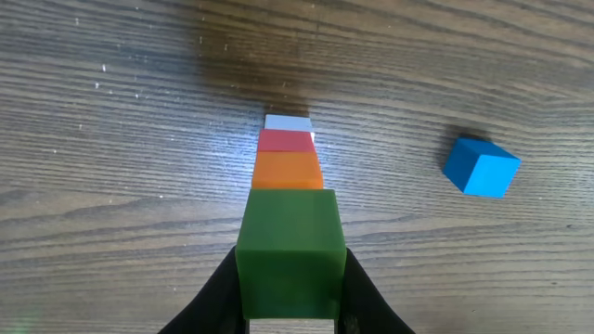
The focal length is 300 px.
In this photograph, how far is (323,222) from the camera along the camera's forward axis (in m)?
0.084

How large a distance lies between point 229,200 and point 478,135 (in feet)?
0.539

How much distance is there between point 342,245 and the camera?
0.079 meters

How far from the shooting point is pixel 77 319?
0.241m

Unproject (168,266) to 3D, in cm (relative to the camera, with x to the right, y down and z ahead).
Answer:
(-9.4, 7.1, 22.3)

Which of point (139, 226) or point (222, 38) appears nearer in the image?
point (222, 38)

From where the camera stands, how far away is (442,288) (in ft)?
0.820

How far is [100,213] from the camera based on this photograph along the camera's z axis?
0.199 meters

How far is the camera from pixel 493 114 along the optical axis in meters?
0.185

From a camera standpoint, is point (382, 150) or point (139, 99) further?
point (382, 150)

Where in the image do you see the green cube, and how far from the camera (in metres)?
(290, 231), 0.081 metres

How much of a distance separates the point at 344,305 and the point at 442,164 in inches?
5.81

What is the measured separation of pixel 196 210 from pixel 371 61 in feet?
0.469

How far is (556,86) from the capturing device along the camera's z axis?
18.0 centimetres

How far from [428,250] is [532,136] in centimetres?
10.3

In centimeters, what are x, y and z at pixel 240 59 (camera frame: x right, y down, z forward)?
(-2.9, -5.9, 16.2)

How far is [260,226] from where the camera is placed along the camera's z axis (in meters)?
0.082

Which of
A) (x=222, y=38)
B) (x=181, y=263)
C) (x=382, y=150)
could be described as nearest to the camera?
(x=222, y=38)
